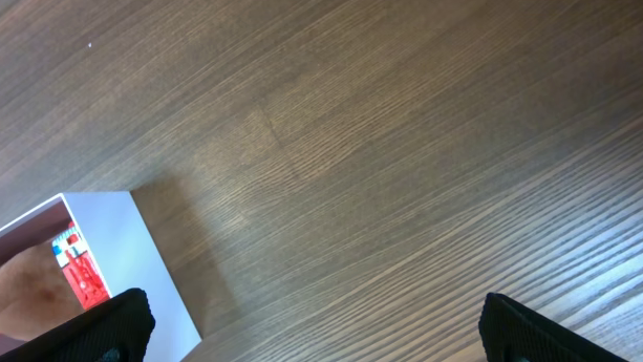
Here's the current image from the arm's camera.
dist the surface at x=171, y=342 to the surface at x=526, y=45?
Taking depth into account, the surface at x=171, y=342 and the surface at x=526, y=45 are 17.9 inches apart.

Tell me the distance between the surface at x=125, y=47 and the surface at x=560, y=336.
distance from the surface at x=125, y=47 to the surface at x=560, y=336 is roughly 18.2 inches

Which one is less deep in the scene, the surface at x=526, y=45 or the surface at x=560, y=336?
Of the surface at x=526, y=45 and the surface at x=560, y=336, the camera is closer to the surface at x=560, y=336.

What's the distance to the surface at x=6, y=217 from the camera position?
The surface at x=6, y=217 has a depth from the camera of 15.9 inches.

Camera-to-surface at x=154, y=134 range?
The scene depth at the surface at x=154, y=134 is 15.0 inches.

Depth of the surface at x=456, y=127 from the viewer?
The camera sees the surface at x=456, y=127 at a depth of 13.5 inches.

